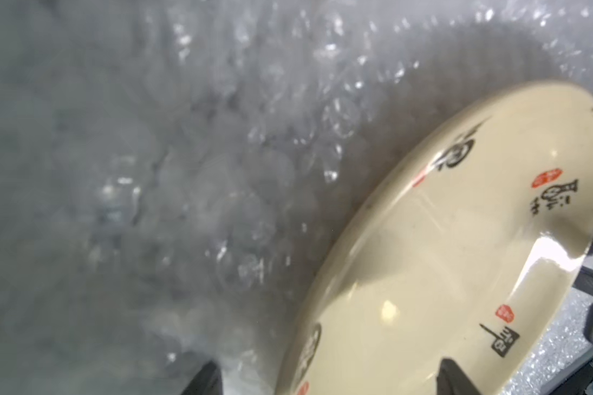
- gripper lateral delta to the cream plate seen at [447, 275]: 4.5 cm to the right
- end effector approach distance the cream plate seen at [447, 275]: 3.9 cm
